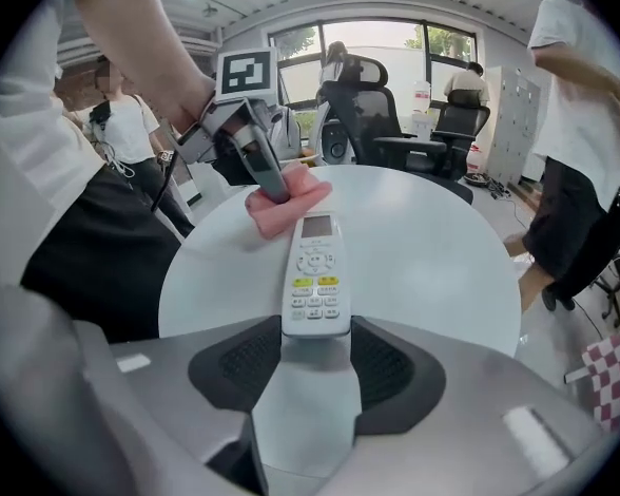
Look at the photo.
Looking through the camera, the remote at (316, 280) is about 125 mm away.
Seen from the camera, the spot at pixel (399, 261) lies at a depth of 152 mm.
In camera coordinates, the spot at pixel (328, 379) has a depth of 92 mm.
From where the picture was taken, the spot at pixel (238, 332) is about 79 mm away.
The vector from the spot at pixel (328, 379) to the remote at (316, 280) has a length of 73 mm.
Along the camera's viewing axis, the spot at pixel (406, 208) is 215 mm out.
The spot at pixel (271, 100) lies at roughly 142 mm from the camera.
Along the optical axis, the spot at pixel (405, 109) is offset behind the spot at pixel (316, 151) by 875 mm.
